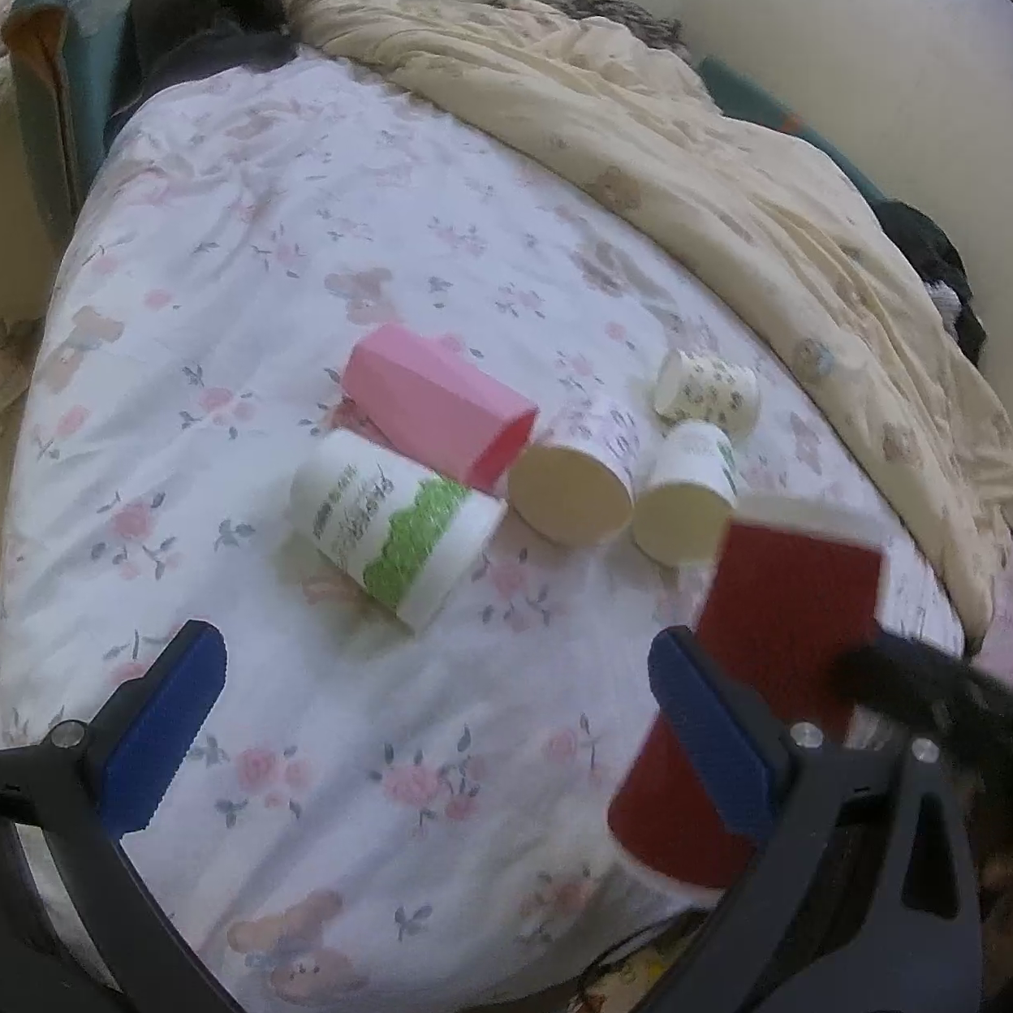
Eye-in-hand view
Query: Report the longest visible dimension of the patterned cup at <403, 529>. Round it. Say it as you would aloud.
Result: eight centimetres
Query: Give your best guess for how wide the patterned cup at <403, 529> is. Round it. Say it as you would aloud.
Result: six centimetres
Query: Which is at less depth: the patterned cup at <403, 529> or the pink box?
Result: the patterned cup
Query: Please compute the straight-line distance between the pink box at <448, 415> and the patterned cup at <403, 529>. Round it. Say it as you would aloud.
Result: seven centimetres
